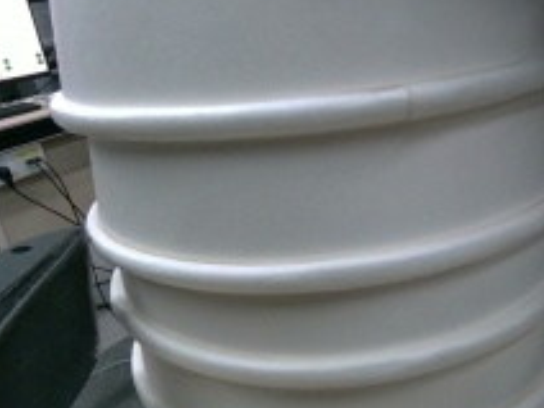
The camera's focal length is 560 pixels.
**Which of the two, point (55, 381) or the ribbed cup rims near (332, 283), is further from the camera? Answer in a sentence.**
Point (55, 381) is farther.

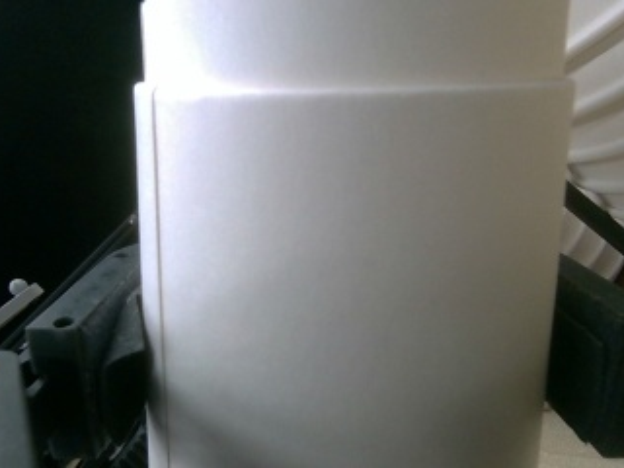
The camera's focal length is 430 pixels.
**Which of the two, point (94, 227) or point (463, 441), is further from the camera? Answer in a sentence.**
Point (94, 227) is farther.

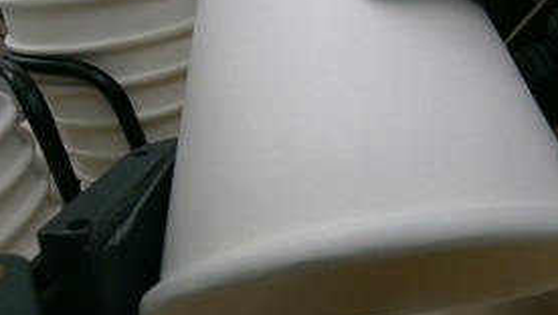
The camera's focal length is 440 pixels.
**Which of the two, point (330, 73) or point (79, 95), is further from the camera? Answer in a sentence.**
Point (79, 95) is farther.

